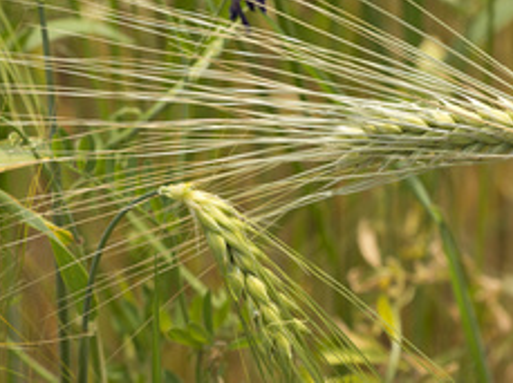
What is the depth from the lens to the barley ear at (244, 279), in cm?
61.4
